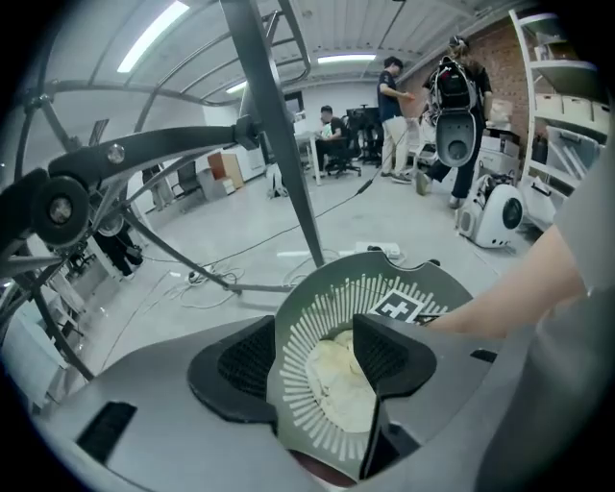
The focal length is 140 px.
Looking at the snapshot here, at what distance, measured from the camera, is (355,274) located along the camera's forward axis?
31.1cm

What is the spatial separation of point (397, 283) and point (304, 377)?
0.977 feet

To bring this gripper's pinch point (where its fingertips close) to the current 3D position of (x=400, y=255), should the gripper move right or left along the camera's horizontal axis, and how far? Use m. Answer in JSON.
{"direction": "right", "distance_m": 0.440}

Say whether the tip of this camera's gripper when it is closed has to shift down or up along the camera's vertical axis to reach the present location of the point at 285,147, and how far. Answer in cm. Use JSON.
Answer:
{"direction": "up", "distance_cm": 14.0}

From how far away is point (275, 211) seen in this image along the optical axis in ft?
4.778

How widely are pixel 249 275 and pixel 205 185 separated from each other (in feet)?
10.773

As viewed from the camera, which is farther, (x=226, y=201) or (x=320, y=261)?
(x=226, y=201)

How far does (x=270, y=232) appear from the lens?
110.4 centimetres

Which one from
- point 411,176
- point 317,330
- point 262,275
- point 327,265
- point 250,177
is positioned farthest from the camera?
point 250,177

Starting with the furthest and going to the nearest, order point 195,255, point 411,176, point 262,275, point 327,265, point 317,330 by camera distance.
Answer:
point 411,176 → point 195,255 → point 262,275 → point 317,330 → point 327,265

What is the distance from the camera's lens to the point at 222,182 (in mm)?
2670

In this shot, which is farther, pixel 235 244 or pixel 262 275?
pixel 235 244

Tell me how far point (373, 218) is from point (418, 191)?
2.735ft

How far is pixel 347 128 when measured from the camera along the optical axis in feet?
6.428

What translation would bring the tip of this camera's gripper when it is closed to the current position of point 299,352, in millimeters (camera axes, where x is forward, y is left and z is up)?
(158, 36, -175)

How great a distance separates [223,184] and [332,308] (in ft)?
11.101

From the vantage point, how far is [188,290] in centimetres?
69.2

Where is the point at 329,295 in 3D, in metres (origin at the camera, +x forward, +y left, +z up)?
(0.316, -0.038, -0.114)

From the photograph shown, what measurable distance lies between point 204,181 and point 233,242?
282.2 centimetres

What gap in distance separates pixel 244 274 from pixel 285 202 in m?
1.133

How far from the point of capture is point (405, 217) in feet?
3.198

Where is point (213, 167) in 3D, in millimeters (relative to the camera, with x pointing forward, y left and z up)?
(2793, 2312, 1822)

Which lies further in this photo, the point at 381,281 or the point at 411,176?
the point at 411,176

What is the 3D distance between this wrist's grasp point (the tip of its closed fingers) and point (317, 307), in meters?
0.213

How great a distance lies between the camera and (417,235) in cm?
78.1

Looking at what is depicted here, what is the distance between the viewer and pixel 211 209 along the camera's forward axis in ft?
7.158

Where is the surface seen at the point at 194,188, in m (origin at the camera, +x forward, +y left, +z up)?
(2.501, 2.522, 1.209)
